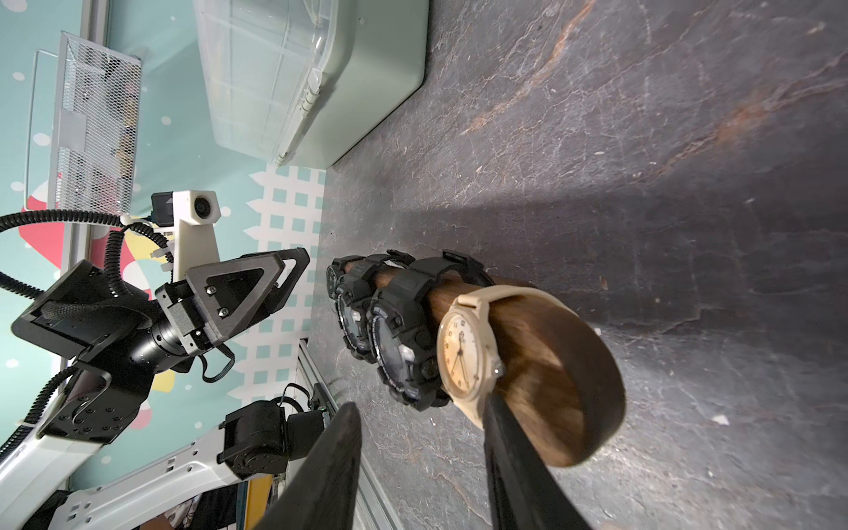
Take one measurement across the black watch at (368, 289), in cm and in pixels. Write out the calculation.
Actual size ≈ 6.9 cm
Edges: (347, 346), (382, 254)
Apparent size = √((382 − 347)² + (346 − 254)²) = 98 px
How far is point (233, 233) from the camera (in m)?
0.682
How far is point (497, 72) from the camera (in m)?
0.242
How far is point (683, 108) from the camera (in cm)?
13.7
